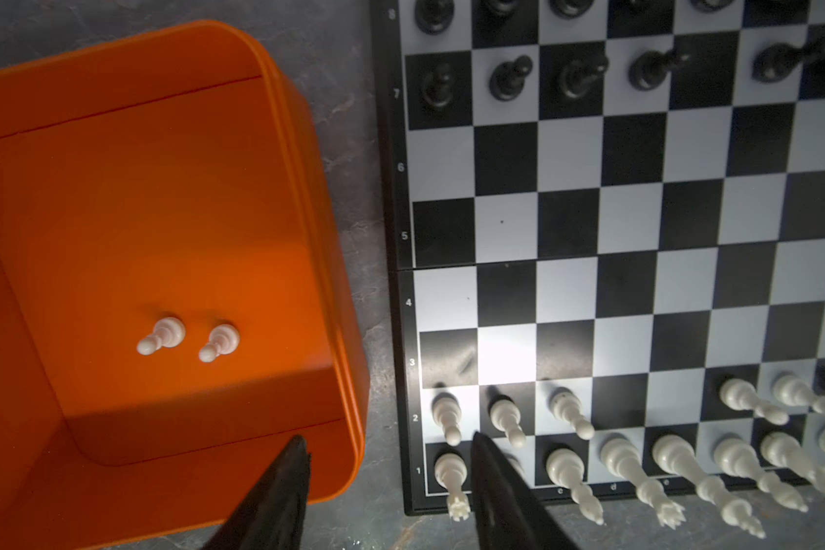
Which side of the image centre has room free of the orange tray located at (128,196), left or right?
right
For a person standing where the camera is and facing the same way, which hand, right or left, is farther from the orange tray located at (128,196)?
right
